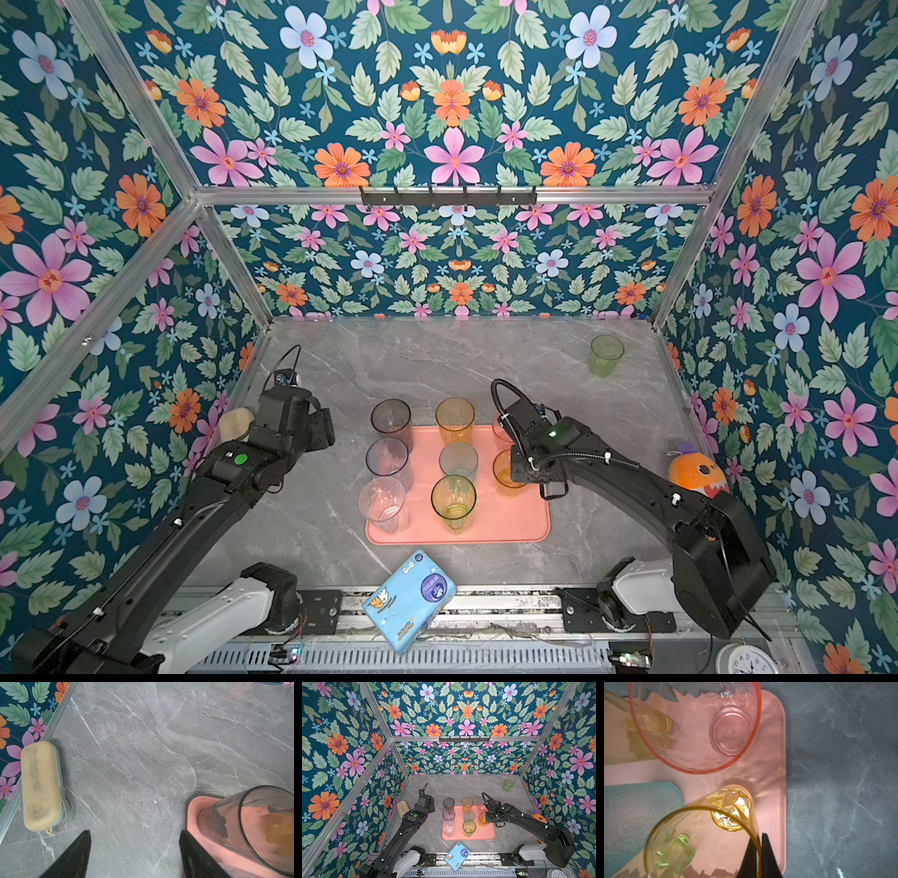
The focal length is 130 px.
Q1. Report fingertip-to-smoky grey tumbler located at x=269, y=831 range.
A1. around 21.8 cm

